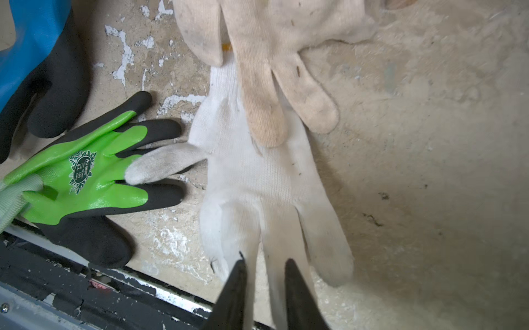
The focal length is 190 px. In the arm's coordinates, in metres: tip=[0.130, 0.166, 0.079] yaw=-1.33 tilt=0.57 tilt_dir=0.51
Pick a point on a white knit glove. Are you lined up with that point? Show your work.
White knit glove: pixel (272, 28)
Where the gripper would land: (264, 270)
Error right in the image ≈ 0.000 m
Error up in the image ≈ 0.150 m
Image right, in the arm's axes = (cos(yaw), sin(yaw)) = (cos(-1.33), sin(-1.33)) = (0.238, -0.971)
Image up, in the arm's axes = (-sin(yaw), cos(yaw)) = (0.971, 0.238)
Move = error right · image right + error up · image up = 0.000 · (0.238, -0.971) + 0.150 · (0.971, 0.238) = (0.146, 0.036) m
Goal = tip + move = (0.130, 0.166) + (0.146, 0.036) = (0.276, 0.202) m
Length of the move = √(0.146² + 0.036²) = 0.150 m
Lined up (within 0.02 m)? 0.150 ≥ 0.02, so no
